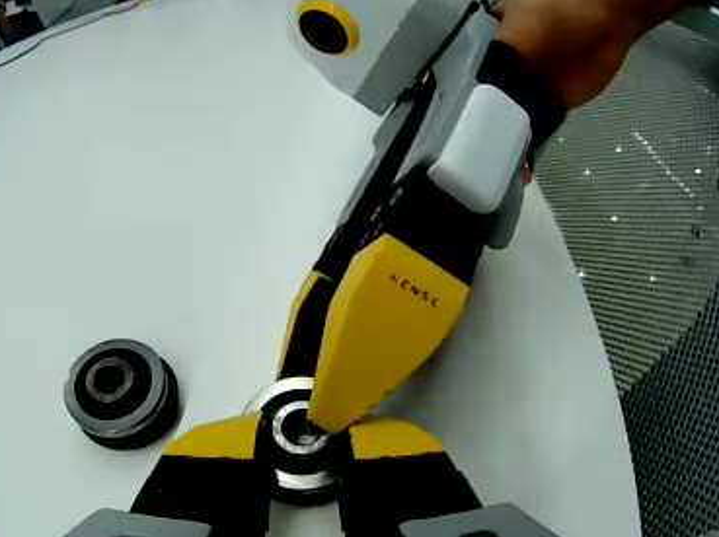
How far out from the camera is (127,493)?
0.11 metres

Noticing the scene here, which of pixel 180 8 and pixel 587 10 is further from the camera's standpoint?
pixel 180 8

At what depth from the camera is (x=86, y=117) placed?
1.070 ft

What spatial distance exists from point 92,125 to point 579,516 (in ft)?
1.48

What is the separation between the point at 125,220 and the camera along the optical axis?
218mm

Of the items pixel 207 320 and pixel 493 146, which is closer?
pixel 493 146

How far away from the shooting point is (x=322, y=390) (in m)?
0.11

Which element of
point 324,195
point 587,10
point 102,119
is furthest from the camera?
point 102,119

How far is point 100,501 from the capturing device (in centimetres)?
10.8

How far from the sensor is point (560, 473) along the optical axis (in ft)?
0.44

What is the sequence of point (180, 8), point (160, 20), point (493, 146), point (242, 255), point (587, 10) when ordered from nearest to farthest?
point (493, 146) < point (587, 10) < point (242, 255) < point (160, 20) < point (180, 8)

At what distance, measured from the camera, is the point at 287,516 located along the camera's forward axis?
4.67 inches

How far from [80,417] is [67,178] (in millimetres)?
219

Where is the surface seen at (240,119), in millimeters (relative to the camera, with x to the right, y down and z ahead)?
(-99, -126, 323)

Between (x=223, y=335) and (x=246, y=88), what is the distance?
0.30 meters

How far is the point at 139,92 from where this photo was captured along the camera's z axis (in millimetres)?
374

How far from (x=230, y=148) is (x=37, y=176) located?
0.538 ft

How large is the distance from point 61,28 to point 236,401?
4.194 ft

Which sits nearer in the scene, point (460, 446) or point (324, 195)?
point (460, 446)

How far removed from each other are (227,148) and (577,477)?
0.972 ft

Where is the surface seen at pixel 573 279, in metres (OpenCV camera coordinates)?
(0.121, 0.009, 0.210)

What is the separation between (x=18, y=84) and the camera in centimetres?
43.6

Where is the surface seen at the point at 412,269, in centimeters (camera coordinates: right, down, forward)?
(1.3, 0.0, 10.0)
